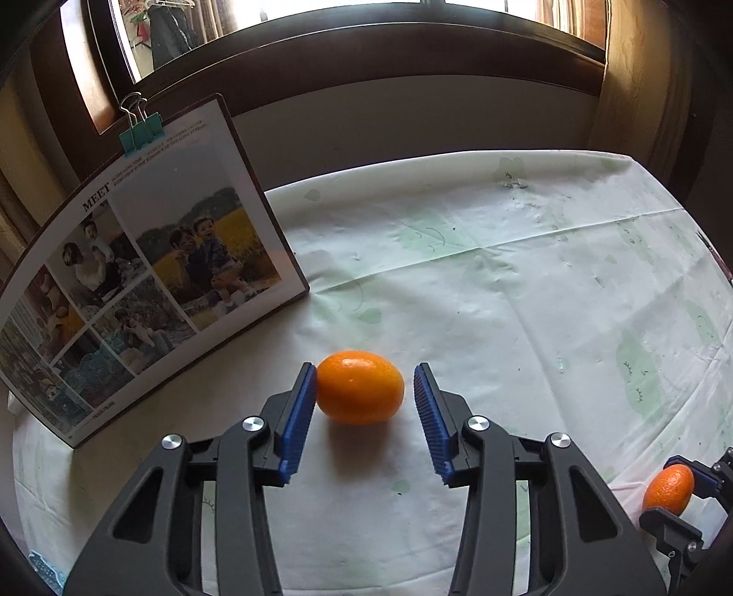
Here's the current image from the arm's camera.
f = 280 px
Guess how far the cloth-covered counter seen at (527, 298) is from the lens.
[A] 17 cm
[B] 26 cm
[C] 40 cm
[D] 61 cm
[A] 17 cm
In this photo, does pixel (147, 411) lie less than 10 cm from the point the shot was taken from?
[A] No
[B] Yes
[A] No
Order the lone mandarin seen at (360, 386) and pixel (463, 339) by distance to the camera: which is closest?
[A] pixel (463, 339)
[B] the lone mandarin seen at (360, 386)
[B] the lone mandarin seen at (360, 386)
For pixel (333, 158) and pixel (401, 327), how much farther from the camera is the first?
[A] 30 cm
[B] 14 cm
[A] 30 cm
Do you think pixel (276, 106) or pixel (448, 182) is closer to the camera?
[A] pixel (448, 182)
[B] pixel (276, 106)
[A] pixel (448, 182)
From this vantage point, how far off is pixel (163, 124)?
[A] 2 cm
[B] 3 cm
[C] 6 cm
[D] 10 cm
[D] 10 cm
